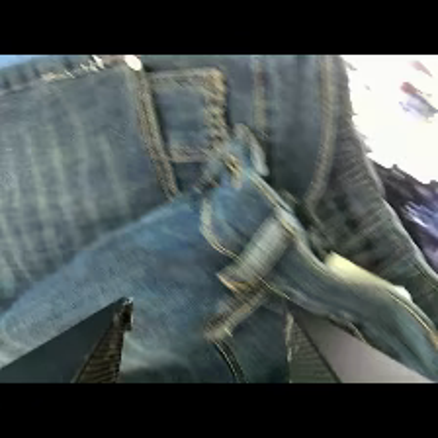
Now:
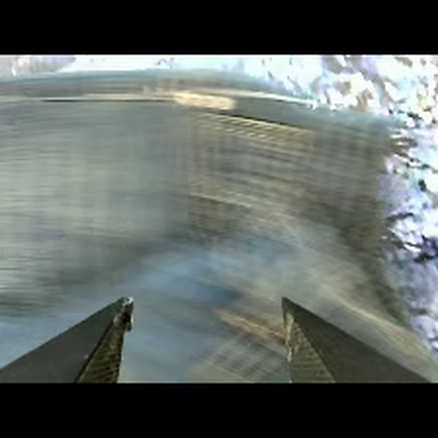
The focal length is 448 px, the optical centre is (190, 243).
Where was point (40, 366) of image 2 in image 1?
on the gripper
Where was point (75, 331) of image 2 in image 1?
on the gripper
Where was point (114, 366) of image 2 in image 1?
on the gripper
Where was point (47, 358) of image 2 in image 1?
on the gripper
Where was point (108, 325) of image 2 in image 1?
on the gripper
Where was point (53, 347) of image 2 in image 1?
on the gripper
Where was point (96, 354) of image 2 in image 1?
on the gripper
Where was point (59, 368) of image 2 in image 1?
on the gripper
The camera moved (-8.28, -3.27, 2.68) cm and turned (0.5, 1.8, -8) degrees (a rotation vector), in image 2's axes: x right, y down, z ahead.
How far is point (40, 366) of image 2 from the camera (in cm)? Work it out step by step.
In image 1: it moves with the camera, so can't triangulate
Depth by eye ~ 10.8 cm
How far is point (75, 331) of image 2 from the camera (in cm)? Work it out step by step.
In image 1: it moves with the camera, so can't triangulate
Depth by eye ~ 13.1 cm
